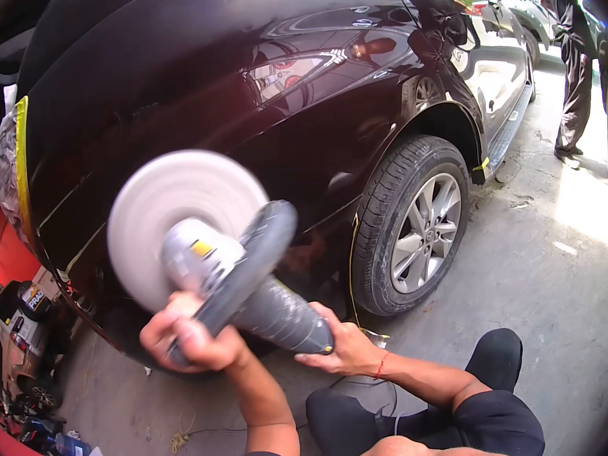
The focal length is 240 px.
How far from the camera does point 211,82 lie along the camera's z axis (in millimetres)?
463

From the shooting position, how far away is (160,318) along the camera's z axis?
164 mm

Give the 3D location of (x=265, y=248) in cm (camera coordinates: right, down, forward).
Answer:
(-3.2, 1.7, 19.6)

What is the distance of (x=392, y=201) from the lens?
559mm

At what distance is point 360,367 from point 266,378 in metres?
0.143

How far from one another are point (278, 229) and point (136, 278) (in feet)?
0.710

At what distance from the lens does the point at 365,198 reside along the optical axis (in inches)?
23.34

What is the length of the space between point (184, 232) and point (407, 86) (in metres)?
1.252

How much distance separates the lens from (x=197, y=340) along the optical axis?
0.526 ft

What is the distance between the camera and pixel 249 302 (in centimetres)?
24.4

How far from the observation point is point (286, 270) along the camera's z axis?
614mm

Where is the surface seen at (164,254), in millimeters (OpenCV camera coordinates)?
(-149, 28, 226)

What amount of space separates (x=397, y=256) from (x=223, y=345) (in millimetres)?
610

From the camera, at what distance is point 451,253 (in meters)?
0.886

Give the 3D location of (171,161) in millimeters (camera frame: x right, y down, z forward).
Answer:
(-166, -85, 263)

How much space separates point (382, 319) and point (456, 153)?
74.2 centimetres

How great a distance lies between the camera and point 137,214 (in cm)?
25.5
